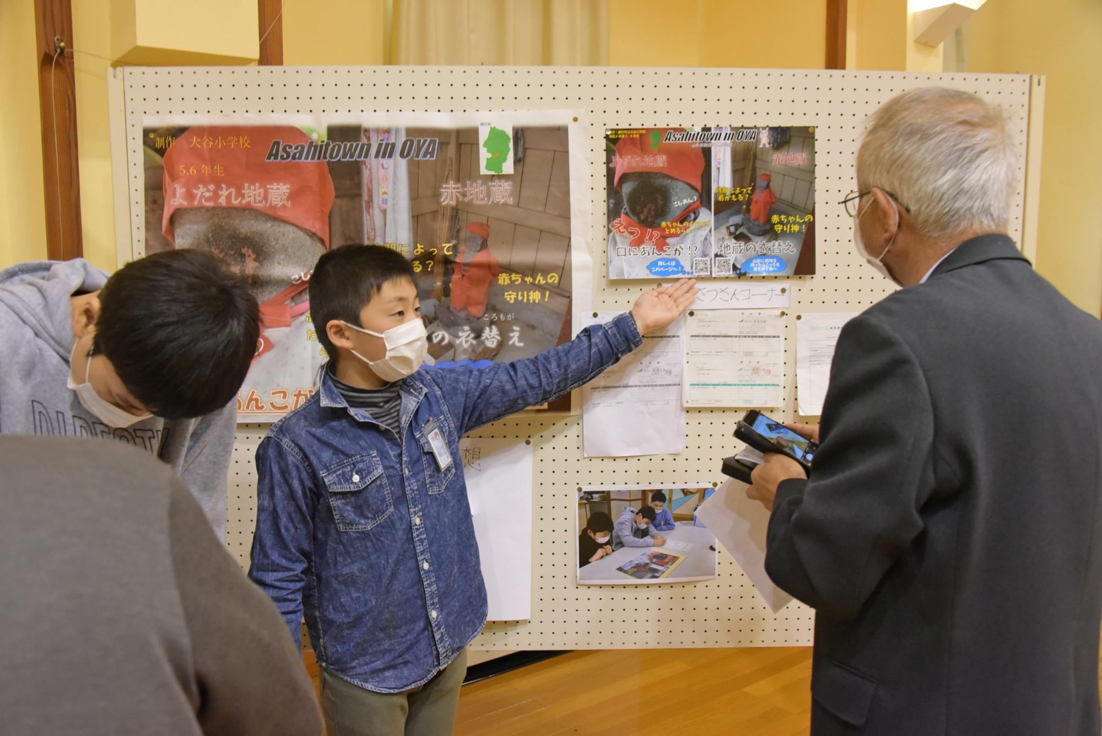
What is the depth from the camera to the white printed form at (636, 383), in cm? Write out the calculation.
Opposite edges: (678, 318), (678, 454)
Physical size parallel to the image plane ≈ 34.4 cm
Size in the image = 454 - 318 = 136 px
Focal length ≈ 740 px
Distance = focal length * physical size / size in the image = 740 * 34.4 / 136 = 187.2 cm
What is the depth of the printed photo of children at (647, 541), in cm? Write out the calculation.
Opposite edges: (577, 538), (716, 539)
Physical size parallel to the image plane ≈ 35.8 cm
Size in the image = sqrt((716 - 577)^2 + (539 - 538)^2) = 139 px
Distance = focal length * physical size / size in the image = 740 * 35.8 / 139 = 190.6 cm
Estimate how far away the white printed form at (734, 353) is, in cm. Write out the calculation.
Opposite edges: (684, 358), (784, 358)
Physical size parallel to the image plane ≈ 25.3 cm
Size in the image = 784 - 684 = 100 px
Distance = focal length * physical size / size in the image = 740 * 25.3 / 100 = 187.2 cm
